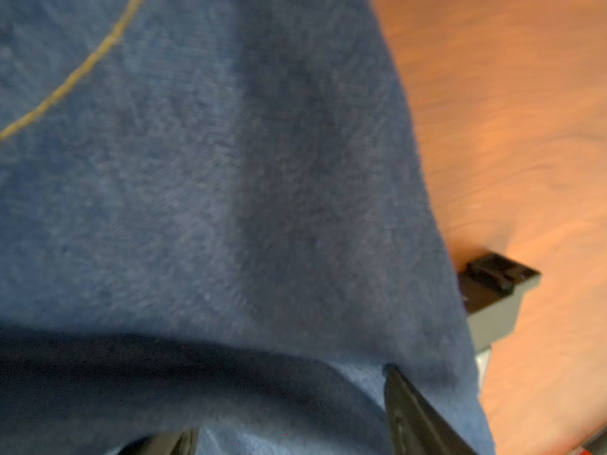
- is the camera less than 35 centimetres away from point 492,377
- Yep.
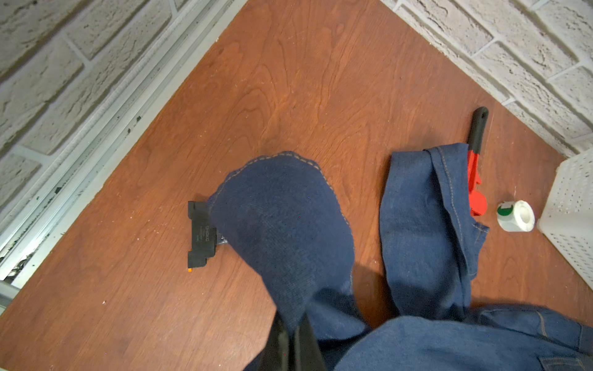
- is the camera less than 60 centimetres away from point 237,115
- Yep.
